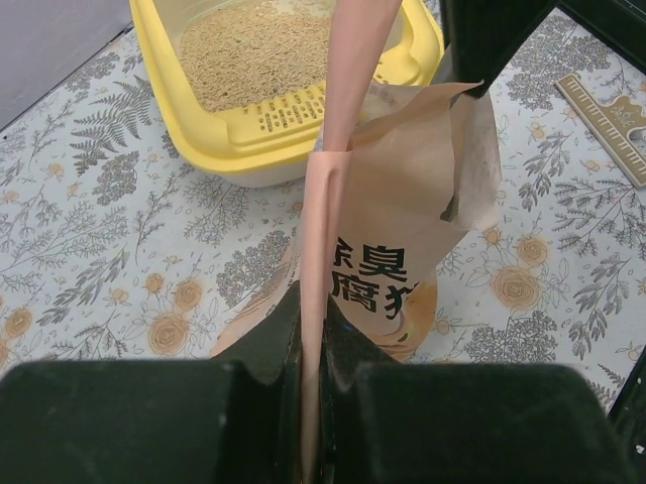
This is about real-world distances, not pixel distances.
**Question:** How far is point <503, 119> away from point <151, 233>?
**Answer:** 40.1cm

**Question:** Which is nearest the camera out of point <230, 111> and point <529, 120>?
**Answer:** point <230, 111>

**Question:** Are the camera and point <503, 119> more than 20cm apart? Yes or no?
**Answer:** yes

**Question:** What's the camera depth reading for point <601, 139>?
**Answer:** 40.6cm

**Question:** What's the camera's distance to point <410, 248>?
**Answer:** 16.4cm

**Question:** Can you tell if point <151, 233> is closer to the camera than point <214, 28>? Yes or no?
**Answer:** yes

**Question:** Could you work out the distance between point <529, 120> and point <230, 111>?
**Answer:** 32.0cm

